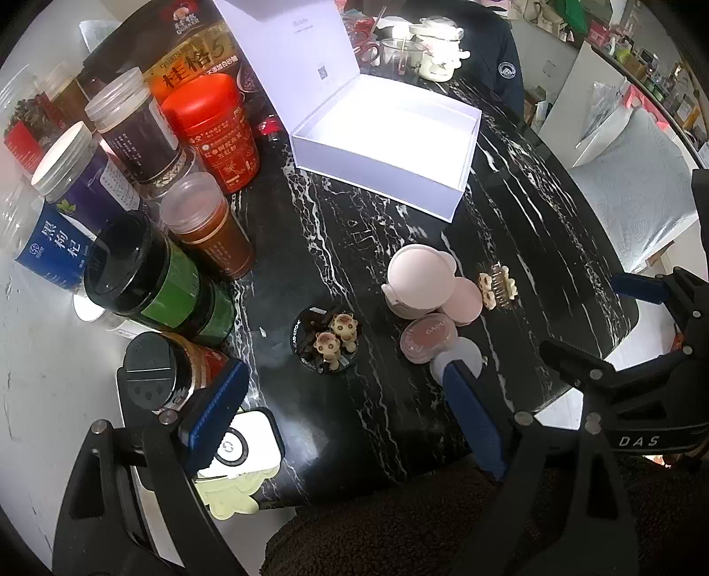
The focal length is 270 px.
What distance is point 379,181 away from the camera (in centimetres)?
32.3

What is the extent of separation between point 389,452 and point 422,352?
0.357 feet

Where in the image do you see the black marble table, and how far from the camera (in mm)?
(337, 248), 313 mm

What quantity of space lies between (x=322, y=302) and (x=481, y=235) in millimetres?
219

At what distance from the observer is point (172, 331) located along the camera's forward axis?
191 mm

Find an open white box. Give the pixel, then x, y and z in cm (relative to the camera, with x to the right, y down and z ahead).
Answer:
[390,146], at (6.8, -20.9, 37.4)

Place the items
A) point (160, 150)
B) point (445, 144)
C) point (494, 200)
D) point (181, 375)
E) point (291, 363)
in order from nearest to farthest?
1. point (181, 375)
2. point (160, 150)
3. point (291, 363)
4. point (494, 200)
5. point (445, 144)

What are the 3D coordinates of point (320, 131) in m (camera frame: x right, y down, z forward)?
(-0.038, -0.230, 0.365)

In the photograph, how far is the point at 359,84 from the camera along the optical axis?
397 mm

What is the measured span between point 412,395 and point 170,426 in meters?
0.233

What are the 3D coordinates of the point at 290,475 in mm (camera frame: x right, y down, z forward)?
(-56, 193, 220)

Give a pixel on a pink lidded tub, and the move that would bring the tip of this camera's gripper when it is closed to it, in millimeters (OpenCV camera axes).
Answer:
(420, 284), offset (62, -34, 89)

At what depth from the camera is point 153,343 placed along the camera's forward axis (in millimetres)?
160

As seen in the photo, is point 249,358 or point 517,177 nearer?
point 249,358

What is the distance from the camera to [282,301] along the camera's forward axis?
289 mm

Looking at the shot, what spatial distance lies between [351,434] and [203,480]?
0.567 feet

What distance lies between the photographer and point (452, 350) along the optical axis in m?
0.232

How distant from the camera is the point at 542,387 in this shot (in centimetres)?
24.5

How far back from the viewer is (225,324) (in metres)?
0.259

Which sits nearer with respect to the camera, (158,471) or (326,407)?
(158,471)
